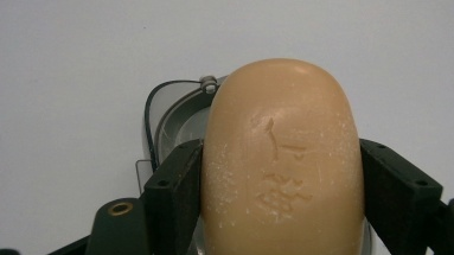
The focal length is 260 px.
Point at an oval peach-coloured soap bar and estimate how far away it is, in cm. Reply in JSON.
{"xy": [281, 190], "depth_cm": 7.5}
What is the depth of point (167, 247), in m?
0.069
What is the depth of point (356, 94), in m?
0.215
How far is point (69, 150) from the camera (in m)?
0.173
